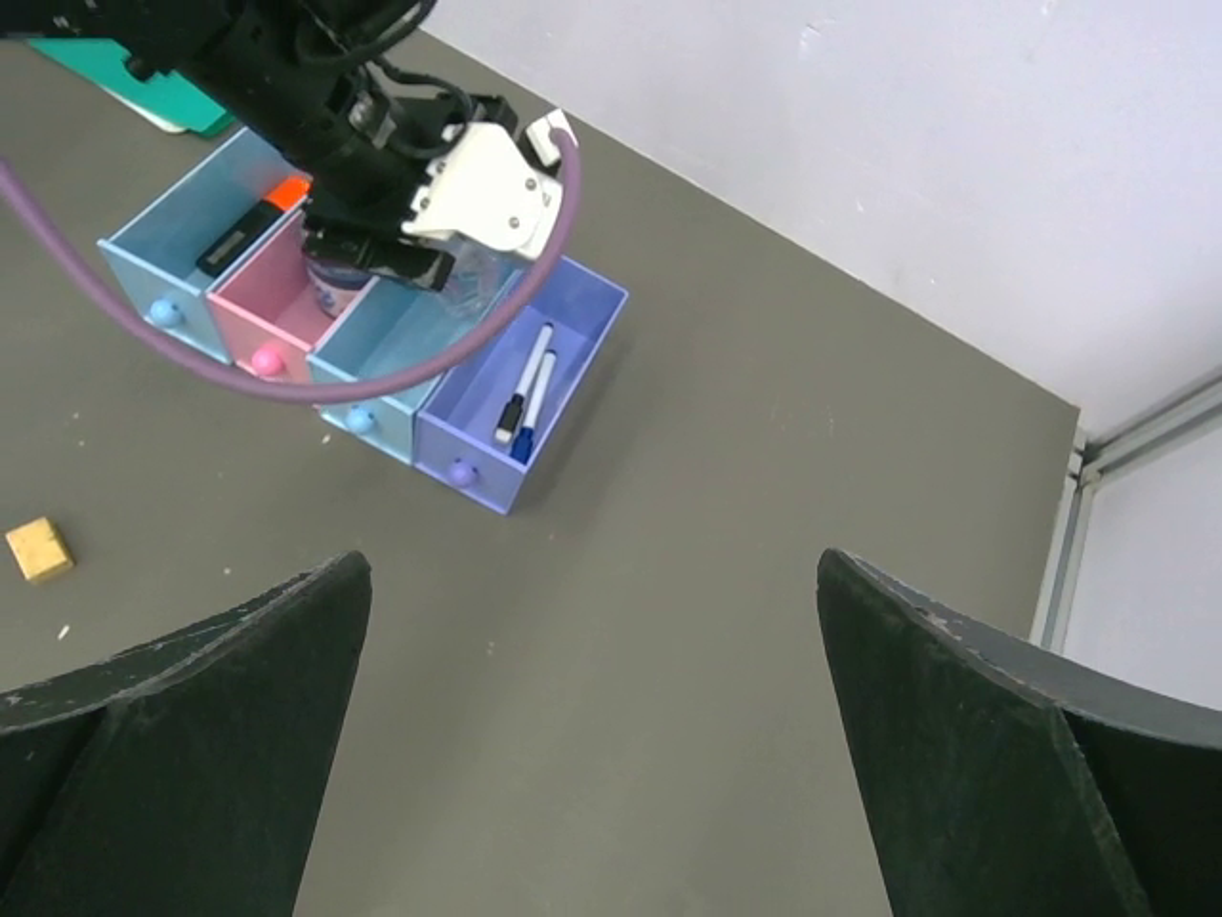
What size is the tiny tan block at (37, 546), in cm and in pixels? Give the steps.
Real size: about 3.5 cm
Edge pixels: (27, 526), (53, 578)
Apparent size = sqrt((53 - 27)^2 + (578 - 526)^2) = 58 px
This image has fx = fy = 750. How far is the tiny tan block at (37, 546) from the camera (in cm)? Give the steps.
Distance = focal length * real size / apparent size = 750 * 3.5 / 58 = 45.3 cm
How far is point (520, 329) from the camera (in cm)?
57.8
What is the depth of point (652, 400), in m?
0.585
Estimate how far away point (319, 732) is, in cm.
12.2
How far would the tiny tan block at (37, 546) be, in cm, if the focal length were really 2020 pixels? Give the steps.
Distance = focal length * real size / apparent size = 2020 * 3.5 / 58 = 121.9 cm
